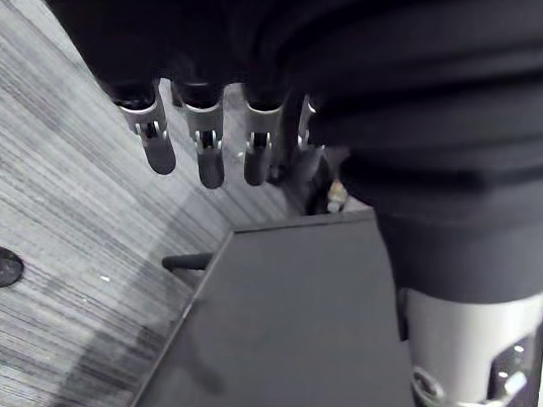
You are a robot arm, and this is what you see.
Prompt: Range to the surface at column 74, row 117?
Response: 22.8 in

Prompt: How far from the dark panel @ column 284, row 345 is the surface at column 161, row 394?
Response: 7.4 in

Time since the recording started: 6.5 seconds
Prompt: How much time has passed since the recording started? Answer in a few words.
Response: 6.5 seconds

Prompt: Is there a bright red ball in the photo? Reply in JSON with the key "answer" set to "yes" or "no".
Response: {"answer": "no"}

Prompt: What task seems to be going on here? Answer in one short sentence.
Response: A robot hand seems to be reaching over or moving near a flat grey panel.

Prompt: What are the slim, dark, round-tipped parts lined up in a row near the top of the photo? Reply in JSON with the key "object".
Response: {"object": "robot fingers"}

